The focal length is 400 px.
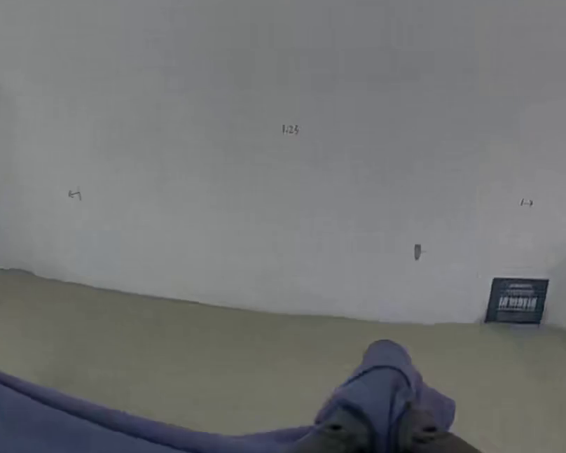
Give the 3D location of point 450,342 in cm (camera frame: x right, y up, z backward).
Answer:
(39.9, -28.8, -88.1)

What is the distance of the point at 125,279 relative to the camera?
3.751ft

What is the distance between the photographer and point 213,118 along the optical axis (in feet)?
3.099

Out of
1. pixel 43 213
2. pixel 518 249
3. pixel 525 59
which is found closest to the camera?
pixel 525 59

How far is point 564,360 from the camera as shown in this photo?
0.737m

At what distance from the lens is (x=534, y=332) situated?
2.881ft

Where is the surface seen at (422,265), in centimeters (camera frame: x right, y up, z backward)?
(35.1, -9.9, -96.0)

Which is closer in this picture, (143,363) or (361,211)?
(143,363)

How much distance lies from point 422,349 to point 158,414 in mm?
595

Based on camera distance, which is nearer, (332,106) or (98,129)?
(332,106)

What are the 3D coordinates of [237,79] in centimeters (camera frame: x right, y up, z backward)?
(-11.7, 34.0, -90.2)

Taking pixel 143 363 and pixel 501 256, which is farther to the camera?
pixel 501 256

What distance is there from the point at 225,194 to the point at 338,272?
1.144 ft

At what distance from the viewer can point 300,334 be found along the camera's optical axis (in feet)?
3.086

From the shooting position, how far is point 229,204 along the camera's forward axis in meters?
1.006

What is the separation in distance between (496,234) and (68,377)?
1.058 meters

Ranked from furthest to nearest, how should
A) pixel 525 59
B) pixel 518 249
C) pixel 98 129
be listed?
pixel 98 129
pixel 518 249
pixel 525 59

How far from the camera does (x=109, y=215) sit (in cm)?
108.9

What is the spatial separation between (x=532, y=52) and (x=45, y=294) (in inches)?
57.74

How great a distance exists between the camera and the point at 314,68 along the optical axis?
859mm

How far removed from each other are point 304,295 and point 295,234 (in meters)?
0.171

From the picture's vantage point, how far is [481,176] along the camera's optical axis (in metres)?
0.859

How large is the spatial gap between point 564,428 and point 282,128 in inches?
34.82
